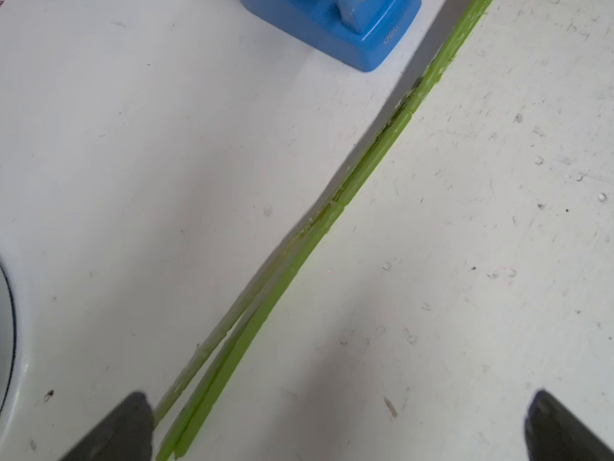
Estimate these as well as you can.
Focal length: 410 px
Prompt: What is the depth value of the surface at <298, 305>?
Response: 212 millimeters.

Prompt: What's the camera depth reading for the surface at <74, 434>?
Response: 244 millimeters, roughly.

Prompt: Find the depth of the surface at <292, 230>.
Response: That's 220 millimeters.

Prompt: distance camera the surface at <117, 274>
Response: It's about 254 millimeters away.

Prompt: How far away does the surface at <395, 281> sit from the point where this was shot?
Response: 197 millimeters from the camera.

